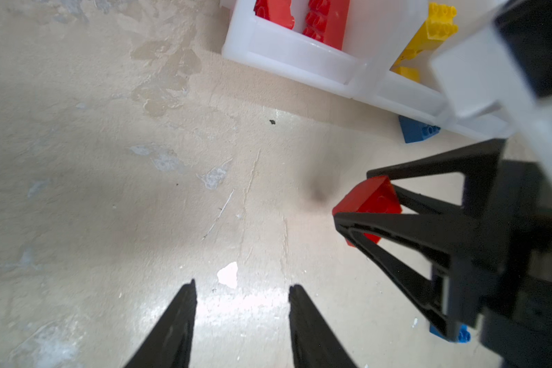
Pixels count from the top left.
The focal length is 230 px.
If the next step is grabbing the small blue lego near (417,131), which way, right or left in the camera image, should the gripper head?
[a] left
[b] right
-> b
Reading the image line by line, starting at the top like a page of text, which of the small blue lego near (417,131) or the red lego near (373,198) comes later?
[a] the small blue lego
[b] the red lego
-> b
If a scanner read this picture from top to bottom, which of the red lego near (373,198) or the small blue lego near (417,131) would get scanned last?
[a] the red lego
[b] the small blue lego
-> a
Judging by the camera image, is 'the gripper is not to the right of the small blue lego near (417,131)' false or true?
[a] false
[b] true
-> b
